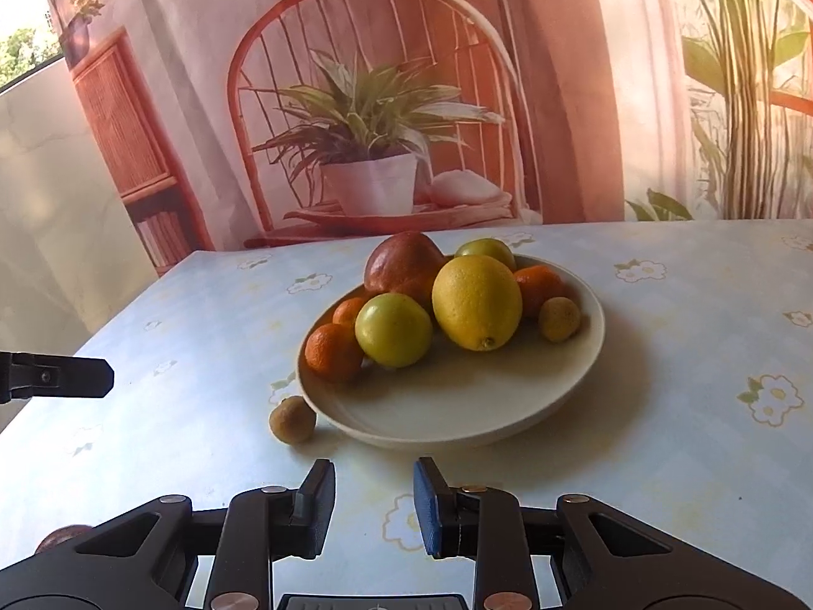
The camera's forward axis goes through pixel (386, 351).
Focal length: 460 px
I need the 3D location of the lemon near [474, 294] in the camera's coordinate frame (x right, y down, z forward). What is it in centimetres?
(5.8, -3.7, 25.9)
